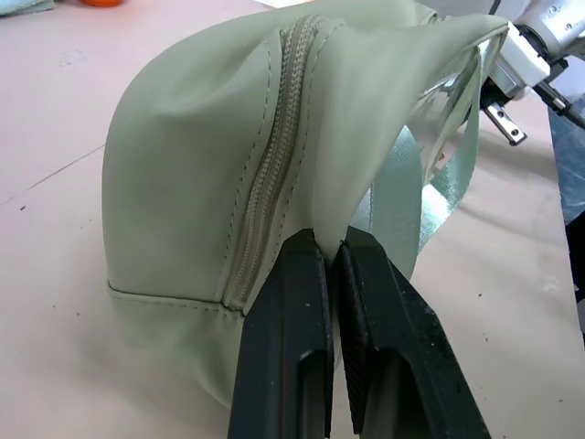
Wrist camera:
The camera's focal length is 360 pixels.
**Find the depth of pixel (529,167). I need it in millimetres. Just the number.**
383

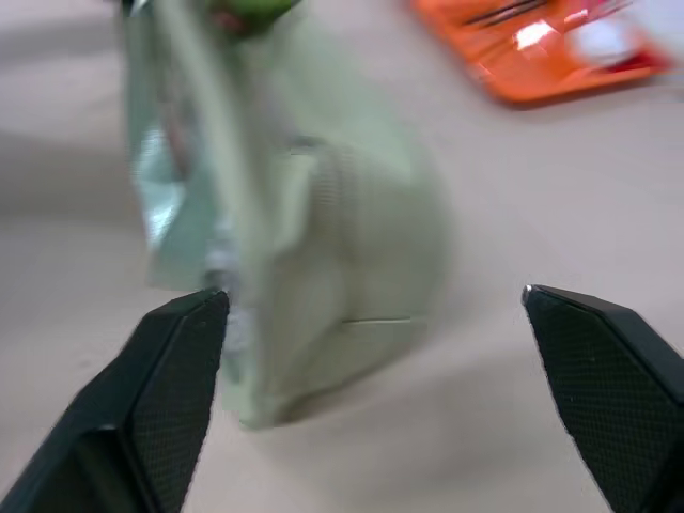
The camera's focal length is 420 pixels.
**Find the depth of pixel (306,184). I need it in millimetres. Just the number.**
137

